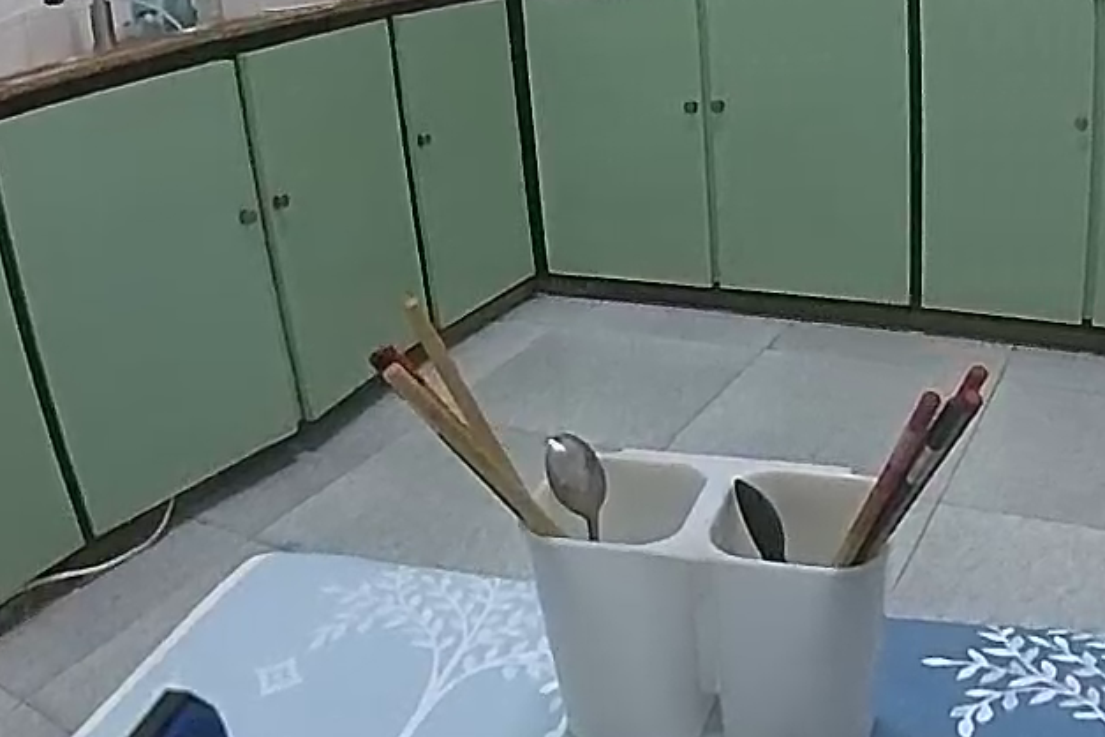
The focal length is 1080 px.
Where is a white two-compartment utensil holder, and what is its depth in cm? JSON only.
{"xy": [667, 623], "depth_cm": 44.6}
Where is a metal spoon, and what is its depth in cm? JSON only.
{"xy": [568, 464], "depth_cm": 48.0}
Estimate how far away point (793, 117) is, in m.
2.22
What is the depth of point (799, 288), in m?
2.38
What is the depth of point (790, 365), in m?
2.18
